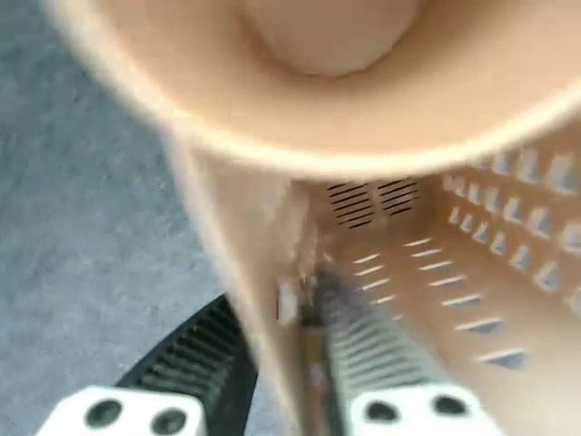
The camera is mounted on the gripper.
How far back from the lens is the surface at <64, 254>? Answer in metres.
0.229
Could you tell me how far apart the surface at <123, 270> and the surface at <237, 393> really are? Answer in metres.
0.156
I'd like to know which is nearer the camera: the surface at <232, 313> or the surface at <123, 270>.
surface at <232, 313>
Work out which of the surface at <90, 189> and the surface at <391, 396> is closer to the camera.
surface at <391, 396>
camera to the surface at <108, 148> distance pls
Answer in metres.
0.212
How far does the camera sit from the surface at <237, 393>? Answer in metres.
0.097
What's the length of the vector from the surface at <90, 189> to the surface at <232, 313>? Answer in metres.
0.147
